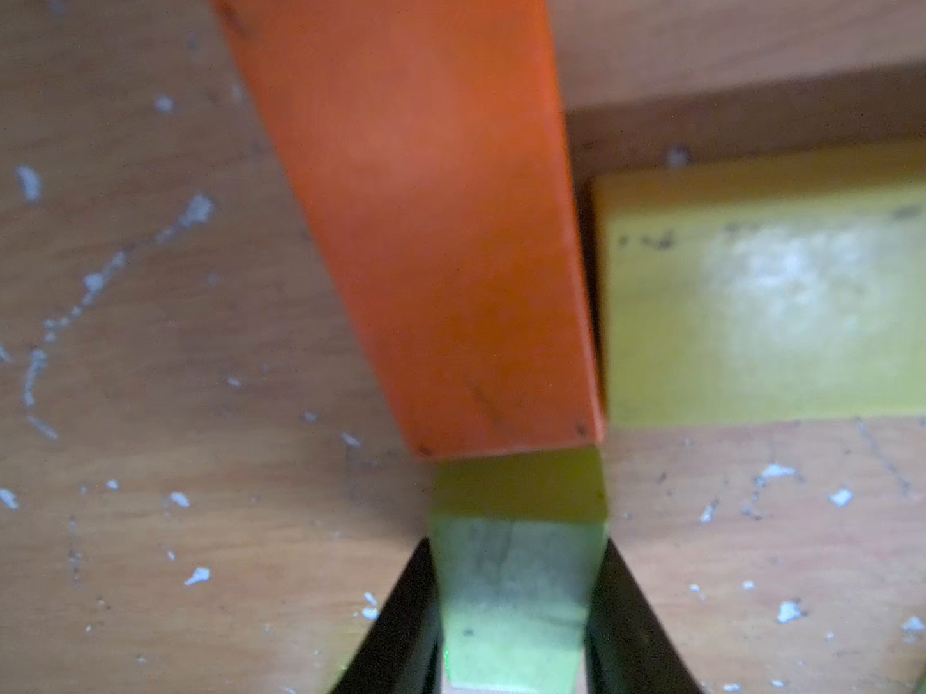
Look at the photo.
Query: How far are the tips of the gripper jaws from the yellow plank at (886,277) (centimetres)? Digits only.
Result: 8.3
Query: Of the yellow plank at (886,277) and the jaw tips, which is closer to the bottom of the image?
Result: the jaw tips
